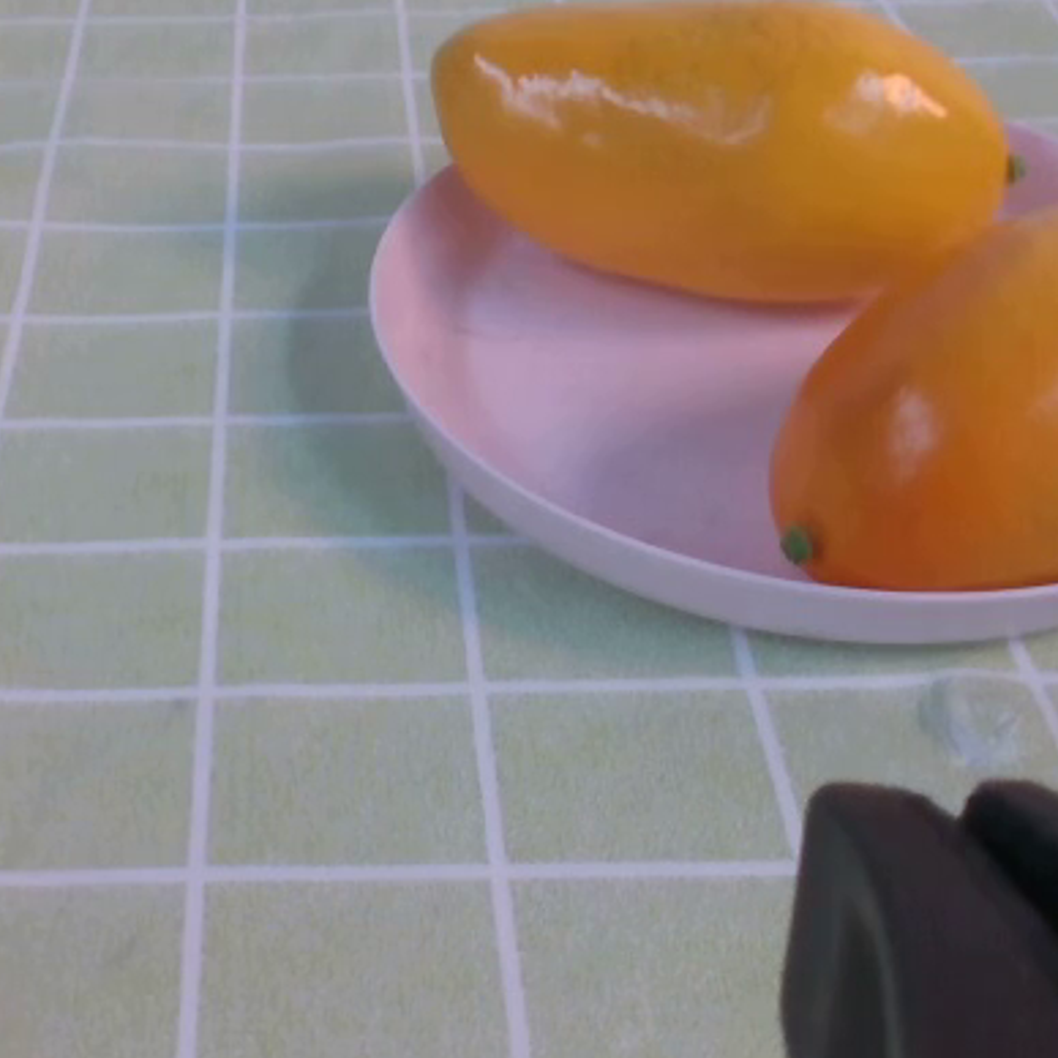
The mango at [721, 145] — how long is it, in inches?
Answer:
4.5
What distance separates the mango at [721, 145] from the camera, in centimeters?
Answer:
33.6
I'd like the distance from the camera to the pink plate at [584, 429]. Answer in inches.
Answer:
13.5
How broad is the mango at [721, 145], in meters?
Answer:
0.062
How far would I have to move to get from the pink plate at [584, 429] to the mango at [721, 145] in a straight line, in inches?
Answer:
2.5
